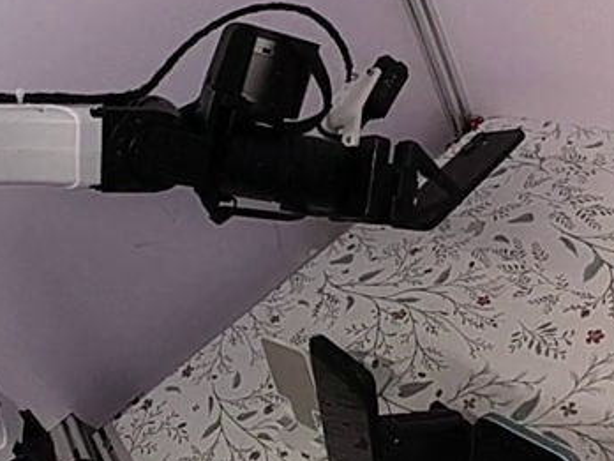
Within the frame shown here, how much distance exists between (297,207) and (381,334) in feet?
0.693

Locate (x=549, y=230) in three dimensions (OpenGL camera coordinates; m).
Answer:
(0.262, 0.001, -0.614)

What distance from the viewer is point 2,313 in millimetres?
659

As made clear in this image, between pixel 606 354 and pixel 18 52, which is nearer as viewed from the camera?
pixel 606 354

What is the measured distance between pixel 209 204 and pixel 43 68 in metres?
0.344

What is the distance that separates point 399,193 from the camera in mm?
449

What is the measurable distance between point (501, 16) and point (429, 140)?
0.807 ft

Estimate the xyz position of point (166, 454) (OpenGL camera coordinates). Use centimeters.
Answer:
(-15.0, -23.2, -58.9)

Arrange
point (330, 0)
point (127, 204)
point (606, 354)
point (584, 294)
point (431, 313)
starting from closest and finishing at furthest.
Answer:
point (606, 354) → point (584, 294) → point (431, 313) → point (127, 204) → point (330, 0)

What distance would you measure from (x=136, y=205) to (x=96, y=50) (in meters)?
0.195

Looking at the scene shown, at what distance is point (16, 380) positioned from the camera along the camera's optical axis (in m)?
0.683

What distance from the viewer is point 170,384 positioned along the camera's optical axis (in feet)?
2.263

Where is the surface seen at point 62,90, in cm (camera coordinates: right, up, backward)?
(-28.3, 16.1, -64.4)

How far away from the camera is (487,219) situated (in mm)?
681

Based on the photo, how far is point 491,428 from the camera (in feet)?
0.961

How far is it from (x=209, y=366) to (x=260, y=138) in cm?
35.3

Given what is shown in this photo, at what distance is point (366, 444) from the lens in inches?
14.35

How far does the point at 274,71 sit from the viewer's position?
407 millimetres

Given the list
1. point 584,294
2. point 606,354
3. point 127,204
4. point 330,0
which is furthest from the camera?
point 330,0

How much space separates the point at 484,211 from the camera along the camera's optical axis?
70.2cm

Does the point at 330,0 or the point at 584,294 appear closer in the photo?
the point at 584,294

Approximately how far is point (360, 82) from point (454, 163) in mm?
135

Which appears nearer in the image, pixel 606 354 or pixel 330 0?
pixel 606 354
